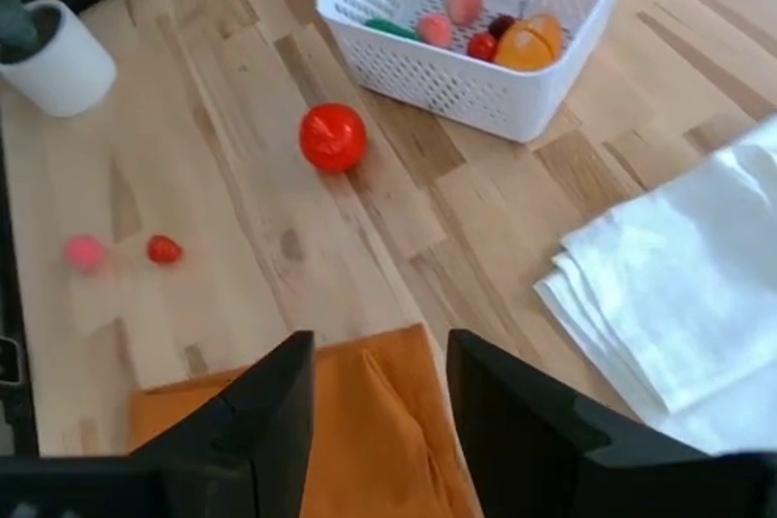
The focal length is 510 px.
Query: Where along the depth axis is the orange cloth near (387,492), counting from the camera (cm)?
Result: Roughly 31.2 cm
Query: Where along the depth axis is the red tomato-like ball near (332,129), counting from the camera (cm)?
Result: Roughly 39.5 cm
Query: How wide is the red tomato-like ball near (332,129), so I know how far to open the claw (cm)?
Result: Roughly 5.2 cm
Query: Distance between the red tomato-like ball near (332,129) and the orange cloth near (387,492) please
I need it in cm.
Result: Roughly 26.1 cm
